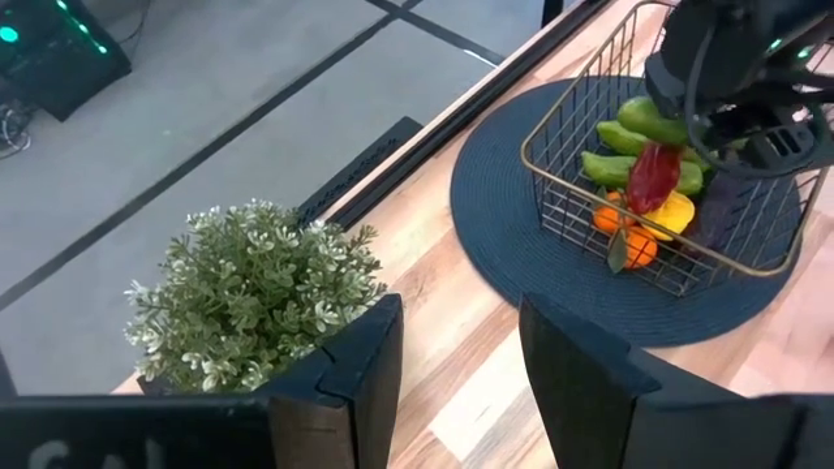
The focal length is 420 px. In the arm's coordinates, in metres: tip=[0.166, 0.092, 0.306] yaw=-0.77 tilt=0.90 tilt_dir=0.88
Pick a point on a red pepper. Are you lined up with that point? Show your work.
Red pepper: pixel (656, 170)
Where the gripper would land if lowered vertically: (470, 444)
Gap right in the image ≈ 0.201 m
Gap up in the image ≈ 0.239 m
Image right, in the arm's axes = (cos(yaw), sin(yaw)) = (cos(-0.77), sin(-0.77)) = (0.718, -0.696)
Image up, in the arm's axes = (-sin(yaw), cos(yaw)) = (0.696, 0.718)
Move = gap right · image right + gap up · image up = 0.201 · (0.718, -0.696) + 0.239 · (0.696, 0.718) = (0.311, 0.032) m
Target = tip + move = (0.166, 0.092) + (0.311, 0.032) = (0.477, 0.124) m
Length of the move = √(0.311² + 0.032²) = 0.313 m
Lined up (within 0.02 m)? 0.313 ≥ 0.02, so no
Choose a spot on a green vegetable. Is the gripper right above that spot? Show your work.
Green vegetable: pixel (606, 170)
Where the gripper would land if lowered vertically: (470, 444)
Gap right in the image ≈ 0.167 m
Gap up in the image ≈ 0.268 m
Image right, in the arm's axes = (cos(yaw), sin(yaw)) = (cos(-0.77), sin(-0.77)) = (0.718, -0.696)
Image up, in the arm's axes = (-sin(yaw), cos(yaw)) = (0.696, 0.718)
Move = gap right · image right + gap up · image up = 0.167 · (0.718, -0.696) + 0.268 · (0.696, 0.718) = (0.306, 0.076) m
Target = tip + move = (0.166, 0.092) + (0.306, 0.076) = (0.472, 0.168) m
Length of the move = √(0.306² + 0.076²) = 0.315 m
Lined up (within 0.02 m)? 0.315 ≥ 0.02, so no
